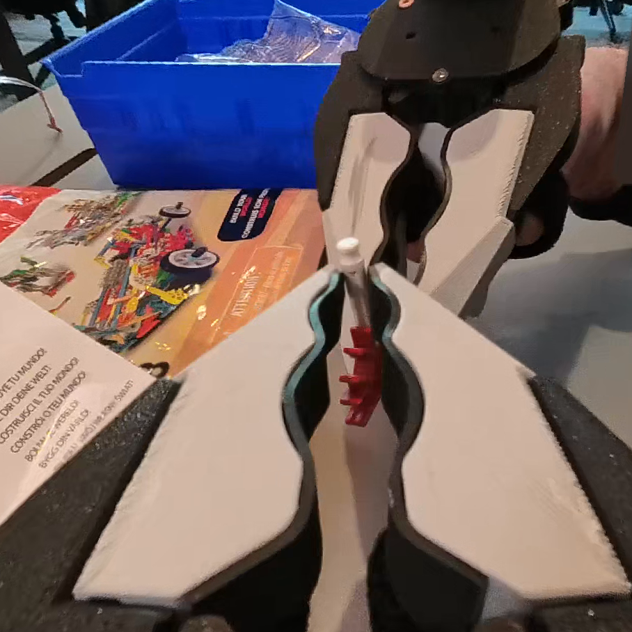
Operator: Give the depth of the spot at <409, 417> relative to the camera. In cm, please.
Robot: The spot at <409, 417> sits about 9.5 cm away.
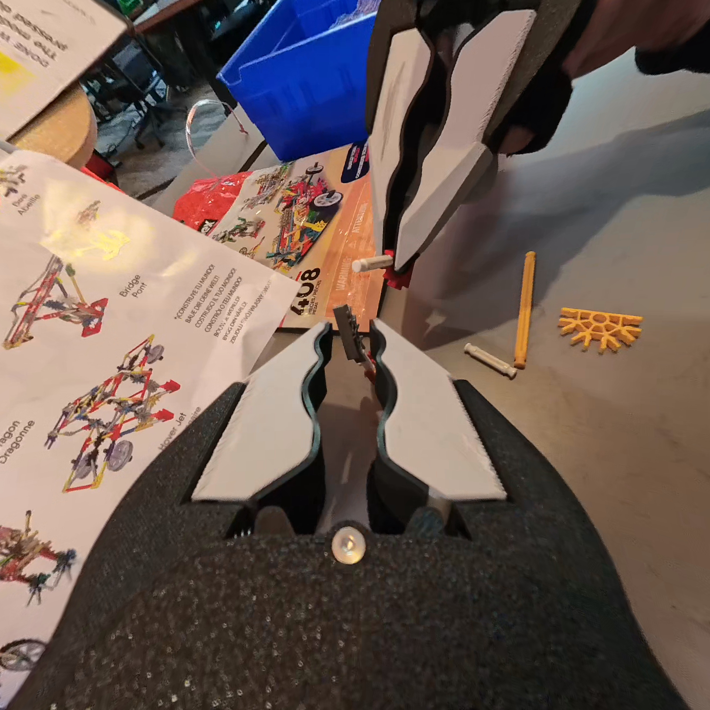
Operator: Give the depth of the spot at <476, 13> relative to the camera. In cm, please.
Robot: The spot at <476, 13> sits about 12.5 cm away.
